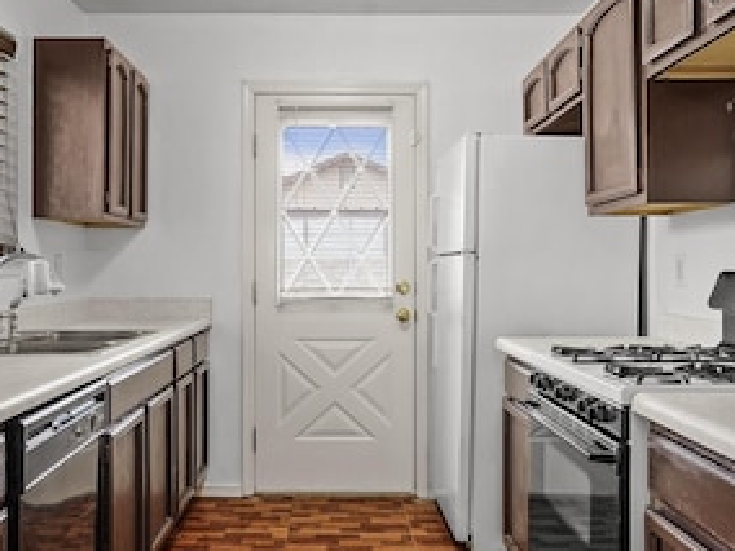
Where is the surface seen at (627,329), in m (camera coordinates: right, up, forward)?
(0.98, -0.21, 3.67)

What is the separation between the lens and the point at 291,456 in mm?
4668

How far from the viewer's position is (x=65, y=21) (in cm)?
425

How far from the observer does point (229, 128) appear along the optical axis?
4.61 m

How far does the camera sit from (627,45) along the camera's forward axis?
297 cm

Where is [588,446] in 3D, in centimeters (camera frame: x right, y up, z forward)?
(50, -38, 218)

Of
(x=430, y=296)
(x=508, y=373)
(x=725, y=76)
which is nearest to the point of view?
(x=725, y=76)

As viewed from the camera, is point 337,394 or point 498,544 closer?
point 498,544

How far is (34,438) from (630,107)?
199 centimetres

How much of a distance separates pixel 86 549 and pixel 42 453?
528mm

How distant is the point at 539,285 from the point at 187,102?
6.56 feet

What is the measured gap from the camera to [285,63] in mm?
4600

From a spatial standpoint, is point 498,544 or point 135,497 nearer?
point 135,497

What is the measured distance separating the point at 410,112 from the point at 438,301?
1.03 meters

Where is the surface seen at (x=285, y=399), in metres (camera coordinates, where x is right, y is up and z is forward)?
(-0.40, -0.61, 4.67)

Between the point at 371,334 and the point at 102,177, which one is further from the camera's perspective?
the point at 371,334

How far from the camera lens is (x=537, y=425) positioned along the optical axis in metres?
2.81

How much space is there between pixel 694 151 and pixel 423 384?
206cm

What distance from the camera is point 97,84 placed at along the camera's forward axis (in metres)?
3.78

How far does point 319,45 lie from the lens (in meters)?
4.60

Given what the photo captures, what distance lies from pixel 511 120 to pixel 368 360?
1.35 meters

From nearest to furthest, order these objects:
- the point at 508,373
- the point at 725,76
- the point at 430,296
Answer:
the point at 725,76
the point at 508,373
the point at 430,296

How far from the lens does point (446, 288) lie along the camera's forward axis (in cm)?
397
